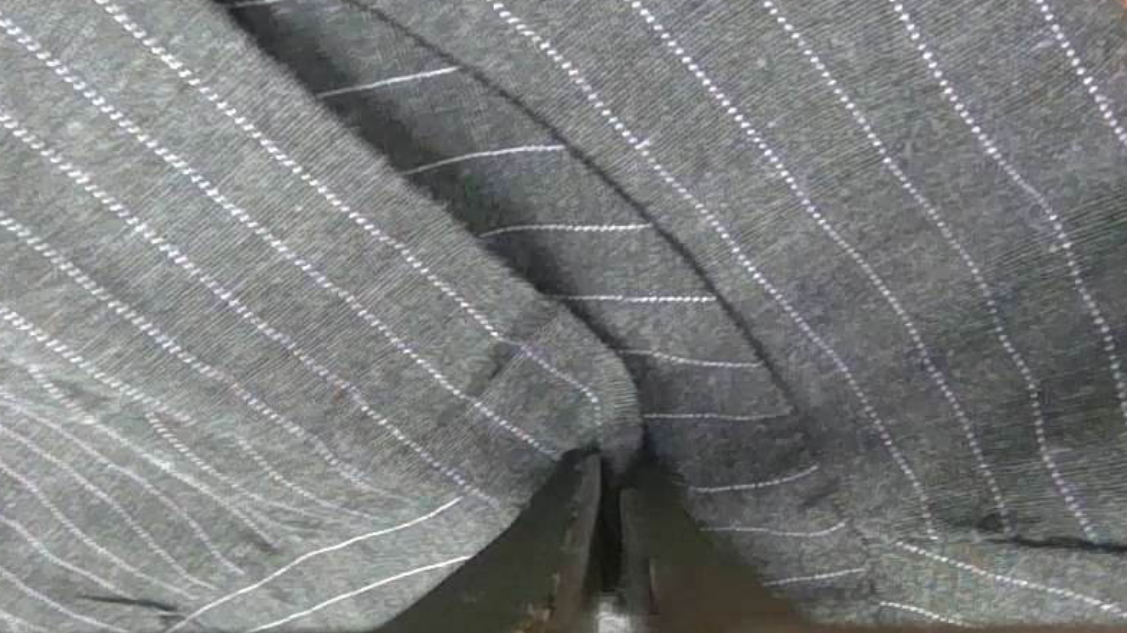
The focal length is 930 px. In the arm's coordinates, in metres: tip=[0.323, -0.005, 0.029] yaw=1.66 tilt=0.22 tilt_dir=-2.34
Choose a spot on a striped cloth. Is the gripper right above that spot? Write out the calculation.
Striped cloth: pixel (354, 177)
Where the gripper would land: (611, 464)
Error right in the image ≈ -0.034 m
Error up in the image ≈ 0.049 m
Image right, in the arm's axes = (cos(yaw), sin(yaw)) = (cos(1.66), sin(1.66)) = (-0.089, 0.996)
Image up, in the arm's axes = (-sin(yaw), cos(yaw)) = (-0.996, -0.089)
Move = error right × image right + error up × image up = -0.034 × (-0.089, 0.996) + 0.049 × (-0.996, -0.089) = (-0.046, -0.038) m
Target = tip + move = (0.323, -0.005) + (-0.046, -0.038) = (0.277, -0.043) m
Distance to move = √((-0.046)² + (-0.038)²) = 0.060 m
Lined up (within 0.02 m)? 0.060 ≥ 0.02, so no
